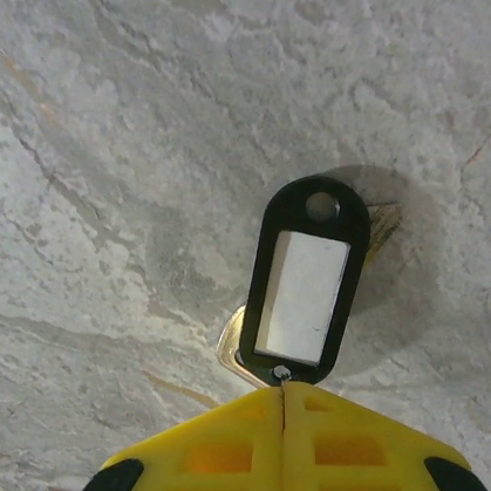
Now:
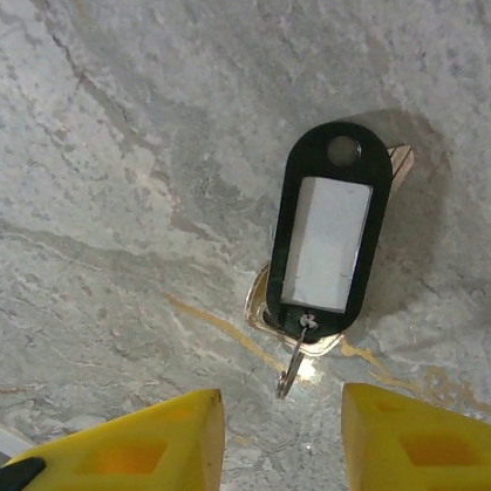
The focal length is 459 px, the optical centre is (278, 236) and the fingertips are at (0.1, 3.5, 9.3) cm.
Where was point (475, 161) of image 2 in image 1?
[443, 255]
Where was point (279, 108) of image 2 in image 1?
[252, 208]
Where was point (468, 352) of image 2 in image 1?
[435, 418]
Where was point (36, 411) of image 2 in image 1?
[21, 473]
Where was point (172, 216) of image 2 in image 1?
[149, 304]
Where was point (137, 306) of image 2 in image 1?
[117, 382]
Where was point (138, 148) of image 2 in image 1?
[112, 243]
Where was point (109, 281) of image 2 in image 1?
[88, 361]
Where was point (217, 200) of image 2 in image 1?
[193, 290]
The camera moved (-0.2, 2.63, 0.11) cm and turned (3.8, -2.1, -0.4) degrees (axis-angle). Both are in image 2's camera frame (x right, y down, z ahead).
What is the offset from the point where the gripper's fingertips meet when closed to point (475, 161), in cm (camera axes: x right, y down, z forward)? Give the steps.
Match in image 1: (443, 255)
Lens distortion: small
Without the rotation = (443, 255) rotated by (-3.8, 2.1, 0.4) degrees = (463, 287)
Parallax in y = 287 - 161 = 126 px
Pixels from centre = 287 - 236 = 51 px
Depth = (focal length * move down - pixels from centre * move ahead) / parallax = (459 * 2.63 - 51 * 0.11) / 126 = (1207.17 - 5.61) / 126 = 1201.56 / 126 = 9.5 cm
Right of the camera = (x - centre x) * depth / focal length = (475 - 278) * 9.5 / 459 = 4.1 cm
Down from the camera = (y - centre y) * depth / focal length = (161 - 236) * 9.5 / 459 = -1.6 cm
From the fingertips = (right, down, depth) - fingertips = (4.1, -1.6, 9.5) - (0.1, 3.5, 9.3) = (4.0, -5.1, 0.2) cm
If I closed now, would that point be between the fingertips? no
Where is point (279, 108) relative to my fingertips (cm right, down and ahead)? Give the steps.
Match in image 1: (252, 208)
Lens distortion: small
Without the rotation = (252, 208) rotated by (-3.8, 2.1, 0.4) degrees = (269, 238)
Parallax in y = 238 - 108 = 130 px
Pixels from centre = 238 - 236 = 2 px
Depth = (focal length * move down - pixels from centre * move ahead) / parallax = (459 * 2.63 - 2 * 0.11) / 130 = (1207.17 - 0.22) / 130 = 1206.95 / 130 = 9.3 cm
Right of the camera = (x - centre x) * depth / focal length = (279 - 278) * 9.3 / 459 = 0.0 cm
Down from the camera = (y - centre y) * depth / focal length = (108 - 236) * 9.3 / 459 = -2.6 cm
From the fingertips = (right, down, depth) - fingertips = (0.0, -2.6, 9.3) - (0.1, 3.5, 9.3) = (-0.1, -6.1, 0.0) cm
If I closed now, would that point be between the fingertips? no
